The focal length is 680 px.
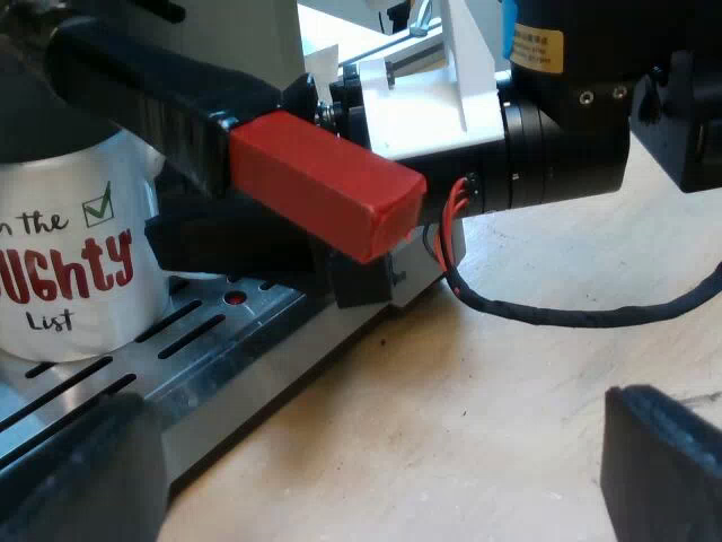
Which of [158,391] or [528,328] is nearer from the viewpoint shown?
[158,391]

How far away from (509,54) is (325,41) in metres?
0.292

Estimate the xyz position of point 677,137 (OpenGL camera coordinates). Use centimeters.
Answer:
(11.5, 5.6, -25.7)

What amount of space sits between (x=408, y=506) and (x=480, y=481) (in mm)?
37

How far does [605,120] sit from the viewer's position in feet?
0.853

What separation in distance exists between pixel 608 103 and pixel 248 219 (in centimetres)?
14.1

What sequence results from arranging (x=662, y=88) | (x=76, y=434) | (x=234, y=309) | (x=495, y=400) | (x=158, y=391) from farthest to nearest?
(x=495, y=400), (x=234, y=309), (x=158, y=391), (x=662, y=88), (x=76, y=434)

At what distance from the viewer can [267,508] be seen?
0.306 metres

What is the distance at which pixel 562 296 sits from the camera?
0.433 meters

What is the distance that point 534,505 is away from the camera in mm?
315

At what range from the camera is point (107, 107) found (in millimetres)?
190

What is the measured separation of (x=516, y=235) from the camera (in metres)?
0.482

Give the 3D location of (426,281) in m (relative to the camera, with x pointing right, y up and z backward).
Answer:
(0.034, 0.004, -0.405)

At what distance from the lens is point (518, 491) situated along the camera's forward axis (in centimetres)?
32.1

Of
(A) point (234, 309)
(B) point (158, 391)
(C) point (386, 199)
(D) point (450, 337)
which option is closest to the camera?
(C) point (386, 199)

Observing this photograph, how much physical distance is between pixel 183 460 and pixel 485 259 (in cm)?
24.8

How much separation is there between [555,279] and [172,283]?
0.244 m

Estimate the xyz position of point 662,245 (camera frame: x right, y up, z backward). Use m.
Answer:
(0.205, 0.030, -0.483)

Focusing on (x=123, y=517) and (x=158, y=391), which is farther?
(x=158, y=391)

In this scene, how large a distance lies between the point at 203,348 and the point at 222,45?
0.587ft

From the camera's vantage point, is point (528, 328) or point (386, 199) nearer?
point (386, 199)

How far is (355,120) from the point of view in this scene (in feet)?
0.859

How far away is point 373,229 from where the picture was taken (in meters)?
0.148
